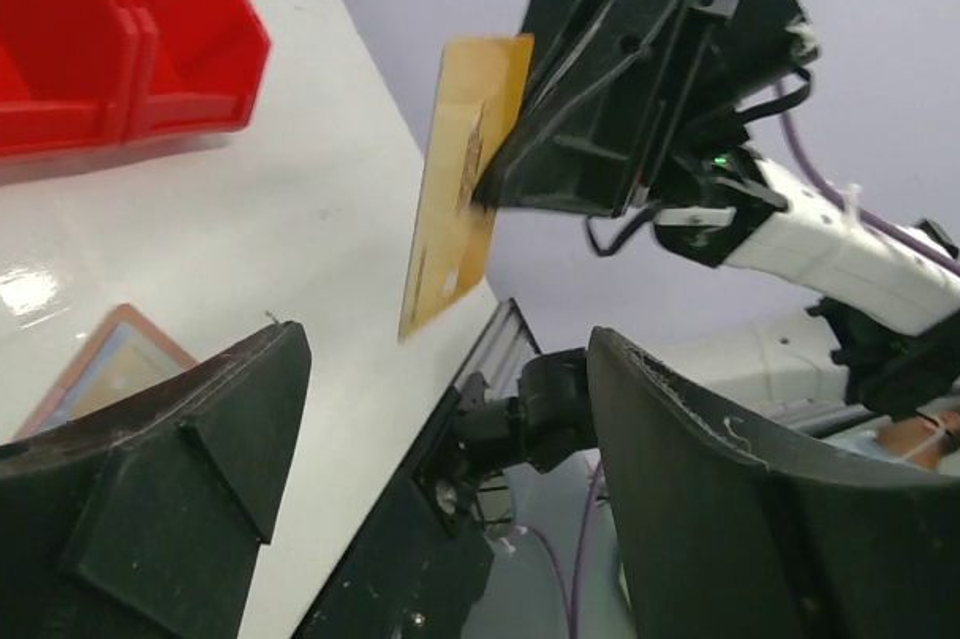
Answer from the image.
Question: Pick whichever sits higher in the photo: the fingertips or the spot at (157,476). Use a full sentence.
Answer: The fingertips are higher in the photo.

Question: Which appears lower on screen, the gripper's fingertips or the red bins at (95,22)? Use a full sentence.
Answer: The gripper's fingertips are lower in the photo.

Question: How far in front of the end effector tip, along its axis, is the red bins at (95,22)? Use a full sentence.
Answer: For the fingertips to be even with the red bins at (95,22), the arm must advance 20.8cm.

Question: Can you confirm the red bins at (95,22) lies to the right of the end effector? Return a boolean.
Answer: False

